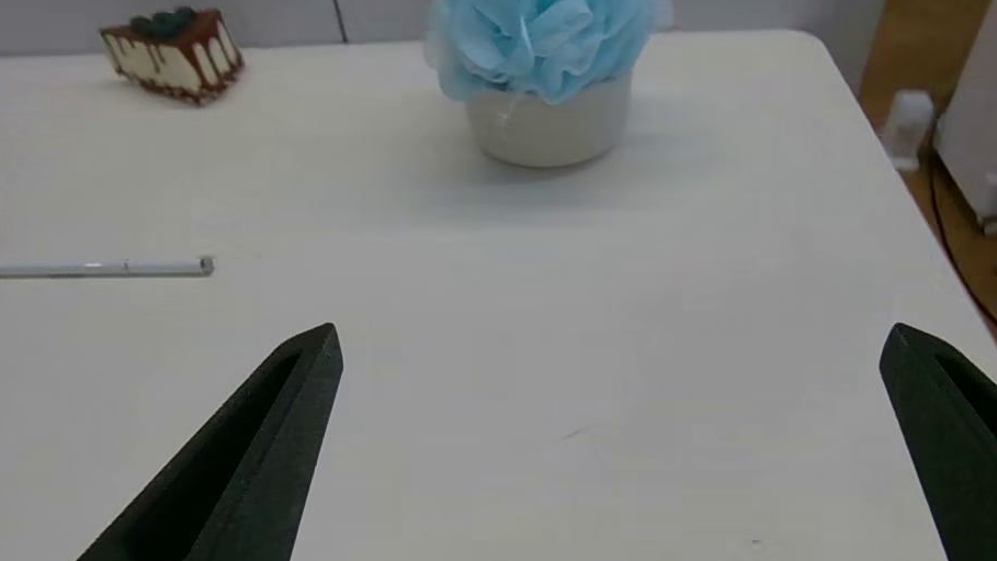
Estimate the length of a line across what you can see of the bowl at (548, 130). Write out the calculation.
True size ≈ 10.0 cm
Edge pixels: (472, 134), (627, 117)
Size in pixels = √((627 - 472)² + (134 - 117)²) = 156 px
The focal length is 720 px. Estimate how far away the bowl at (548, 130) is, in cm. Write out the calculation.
Depth = focal length × true size / size in pixels = 720 × 10.0 / 156 = 46.2 cm
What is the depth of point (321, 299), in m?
0.387
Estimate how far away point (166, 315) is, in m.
0.382
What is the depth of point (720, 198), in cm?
44.5
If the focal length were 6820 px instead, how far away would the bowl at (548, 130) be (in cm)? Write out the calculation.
Depth = focal length × true size / size in pixels = 6820 × 10.0 / 156 = 437.2 cm
